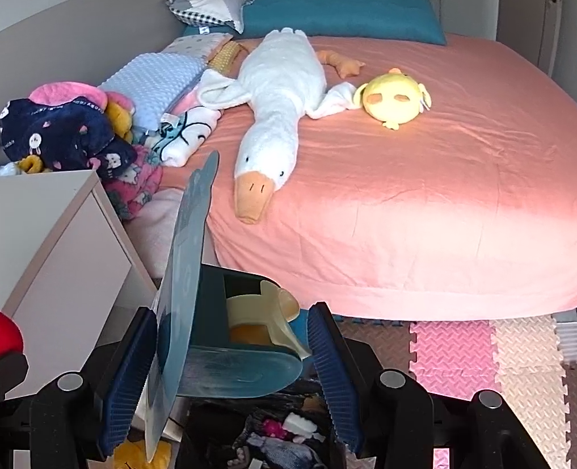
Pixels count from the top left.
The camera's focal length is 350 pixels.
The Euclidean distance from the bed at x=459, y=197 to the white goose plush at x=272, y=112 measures 49.8 cm.
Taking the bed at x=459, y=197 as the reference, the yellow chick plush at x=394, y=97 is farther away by 15.3 cm.
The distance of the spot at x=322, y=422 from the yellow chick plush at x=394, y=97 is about 87.6 cm.
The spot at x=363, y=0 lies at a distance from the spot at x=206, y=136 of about 128.2 cm.
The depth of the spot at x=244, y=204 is 72.0 cm.
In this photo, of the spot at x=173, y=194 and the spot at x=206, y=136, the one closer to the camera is the spot at x=173, y=194.
